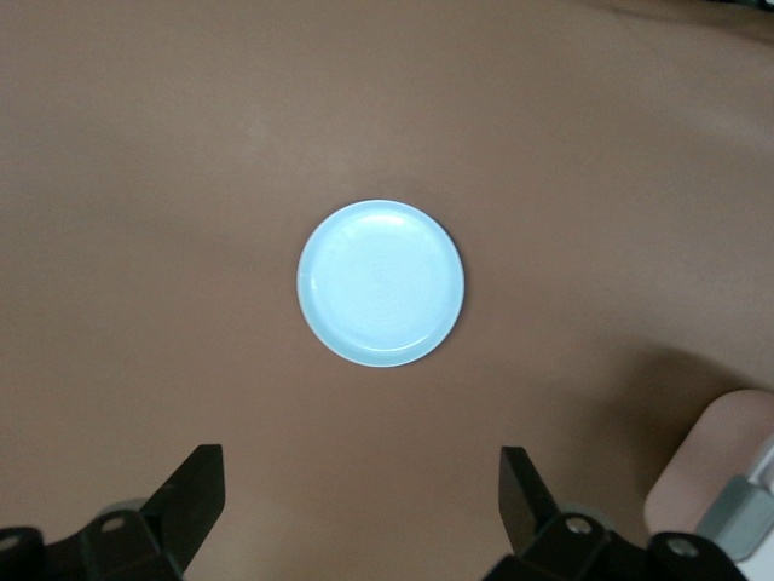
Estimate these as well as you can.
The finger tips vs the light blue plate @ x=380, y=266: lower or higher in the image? lower
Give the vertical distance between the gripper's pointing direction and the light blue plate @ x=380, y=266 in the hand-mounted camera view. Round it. 6 cm up
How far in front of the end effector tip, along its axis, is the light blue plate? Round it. 37 cm
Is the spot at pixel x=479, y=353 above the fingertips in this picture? yes
